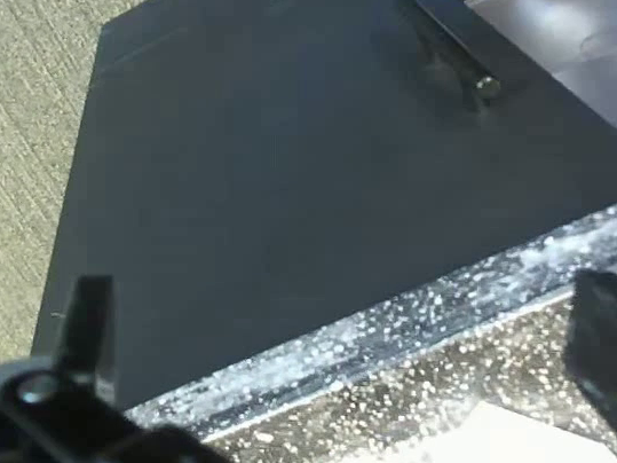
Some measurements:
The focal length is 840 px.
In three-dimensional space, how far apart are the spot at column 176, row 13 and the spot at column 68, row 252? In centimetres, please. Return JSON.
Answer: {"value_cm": 46.5}
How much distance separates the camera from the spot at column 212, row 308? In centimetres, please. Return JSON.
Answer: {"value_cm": 39.9}
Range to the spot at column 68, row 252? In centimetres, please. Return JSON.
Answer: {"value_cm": 53.2}
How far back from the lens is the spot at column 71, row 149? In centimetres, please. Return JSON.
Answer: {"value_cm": 109.8}
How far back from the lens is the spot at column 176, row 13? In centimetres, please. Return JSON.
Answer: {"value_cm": 92.0}
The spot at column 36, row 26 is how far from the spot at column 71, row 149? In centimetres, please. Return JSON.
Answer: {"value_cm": 17.1}
